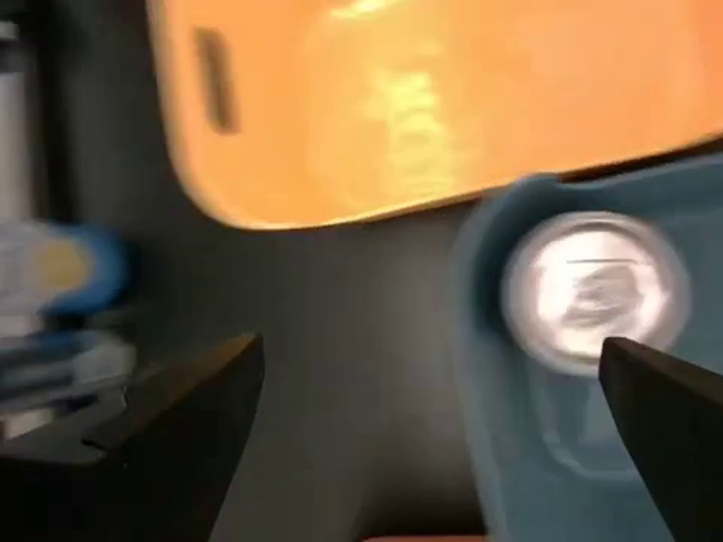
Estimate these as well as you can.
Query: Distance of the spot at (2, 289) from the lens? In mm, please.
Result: Maybe 308 millimeters.
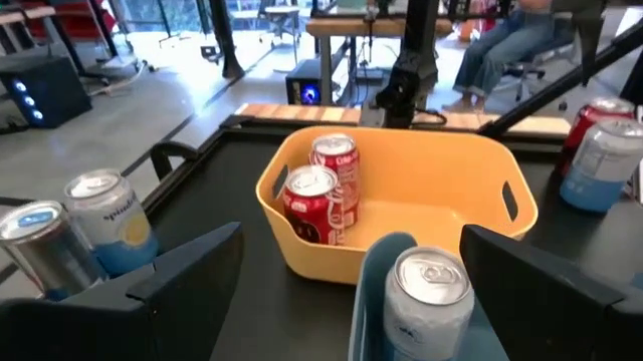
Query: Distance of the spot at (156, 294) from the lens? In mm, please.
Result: Maybe 61 millimeters.
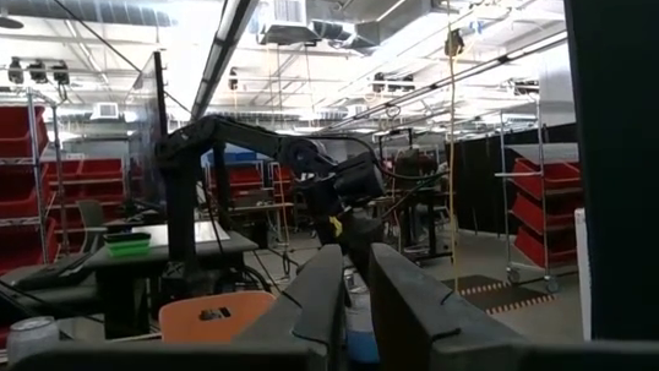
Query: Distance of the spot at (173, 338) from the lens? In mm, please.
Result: Maybe 637 millimeters.
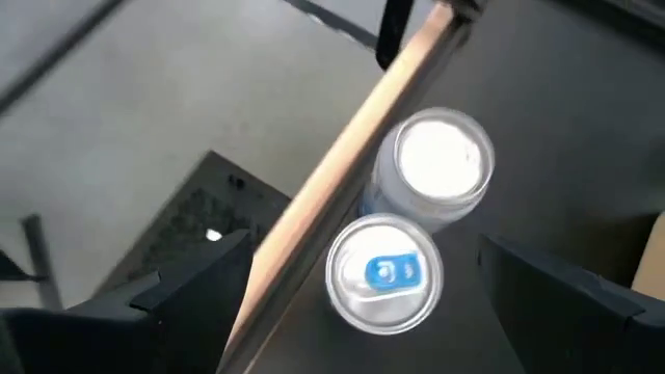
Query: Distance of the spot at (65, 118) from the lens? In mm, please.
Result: Maybe 1199 millimeters.
